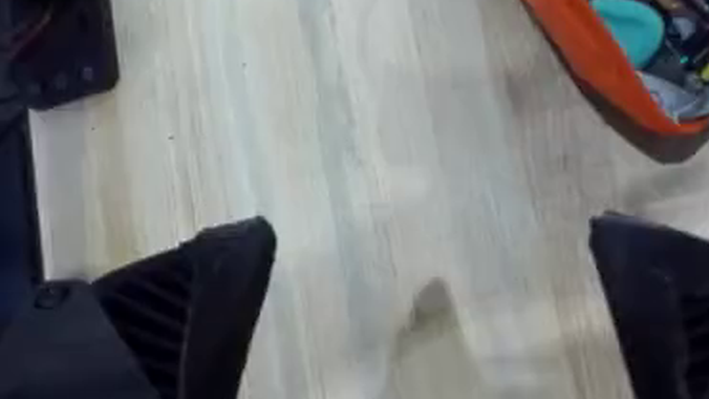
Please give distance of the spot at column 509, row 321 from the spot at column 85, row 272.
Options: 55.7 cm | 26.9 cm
26.9 cm

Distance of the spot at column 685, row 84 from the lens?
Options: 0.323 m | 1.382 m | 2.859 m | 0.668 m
0.323 m

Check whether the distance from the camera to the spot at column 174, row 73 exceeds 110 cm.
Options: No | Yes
No

